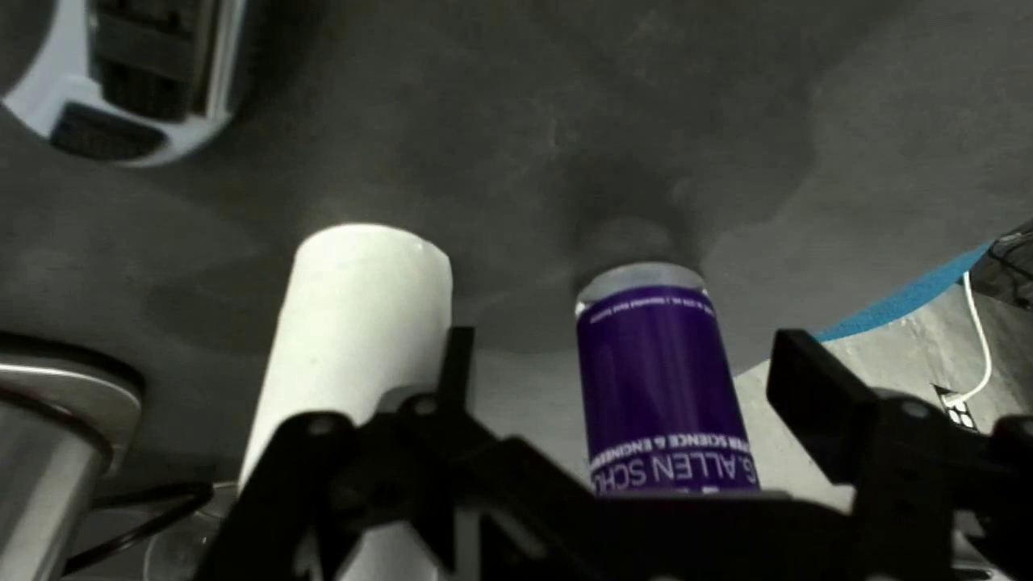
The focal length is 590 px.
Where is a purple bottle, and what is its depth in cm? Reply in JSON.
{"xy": [663, 379], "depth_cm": 18.2}
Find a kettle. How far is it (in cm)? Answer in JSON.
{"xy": [39, 495], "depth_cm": 24.0}
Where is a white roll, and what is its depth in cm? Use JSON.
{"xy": [354, 322], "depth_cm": 16.3}
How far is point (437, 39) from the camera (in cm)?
13.4
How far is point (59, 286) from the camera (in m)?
0.206
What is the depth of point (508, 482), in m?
0.088
